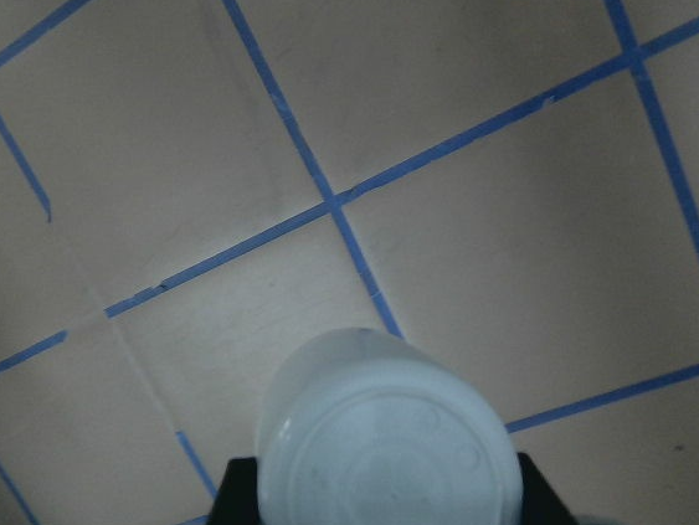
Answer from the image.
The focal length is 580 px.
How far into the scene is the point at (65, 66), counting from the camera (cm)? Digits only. 48.4
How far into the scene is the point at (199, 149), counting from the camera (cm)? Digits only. 48.2
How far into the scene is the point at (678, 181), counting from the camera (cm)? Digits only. 41.9
